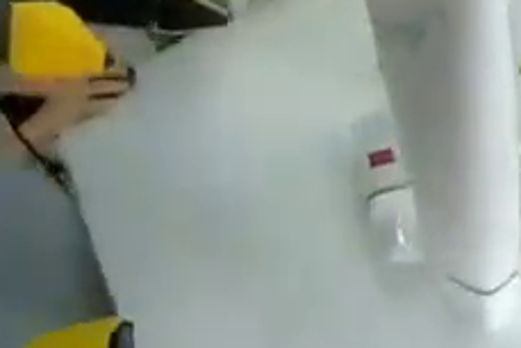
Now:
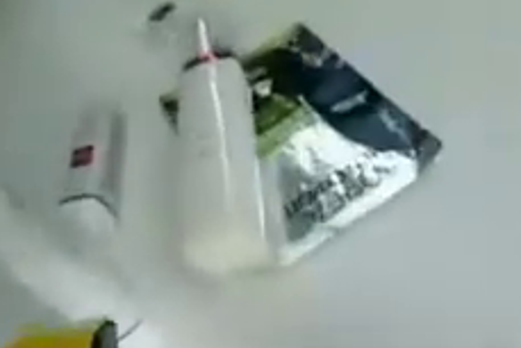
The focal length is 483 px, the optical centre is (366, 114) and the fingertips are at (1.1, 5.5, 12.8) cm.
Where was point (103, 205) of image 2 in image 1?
[417, 195]
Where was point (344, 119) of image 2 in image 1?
out of view
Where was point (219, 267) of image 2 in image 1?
out of view
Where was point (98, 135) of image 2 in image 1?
[389, 140]
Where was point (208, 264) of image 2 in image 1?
out of view
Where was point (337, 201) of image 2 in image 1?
out of view
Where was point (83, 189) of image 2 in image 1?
[392, 183]
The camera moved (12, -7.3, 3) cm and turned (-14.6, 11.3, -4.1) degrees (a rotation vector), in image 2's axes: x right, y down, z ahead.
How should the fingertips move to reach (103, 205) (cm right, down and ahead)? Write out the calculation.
Match in image 1: (417, 195)
Lens distortion: too large to triangulate
Depth ≈ 23.3 cm
Right of the camera ≈ -14.4 cm
Down from the camera ≈ 5.0 cm
From the fingertips = (right, down, depth) - fingertips = (-14.4, 5.0, 23.3) - (1.1, 5.5, 12.8) = (-15.5, -0.5, 10.5) cm
Between the fingers? no
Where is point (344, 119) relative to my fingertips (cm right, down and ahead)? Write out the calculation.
Match in image 1: out of view, so can't triangulate
Depth ≈ 28.6 cm
Right of the camera = (x - centre x) × depth / focal length = (344 - 366) × 28.6 / 483 = -1.3 cm
Down from the camera = (y - centre y) × depth / focal length = (119 - 114) × 28.6 / 483 = 0.3 cm
From the fingertips = (right, down, depth) - fingertips = (-1.3, 0.3, 28.6) - (1.1, 5.5, 12.8) = (-2.4, -5.2, 15.8) cm
Between the fingers? no
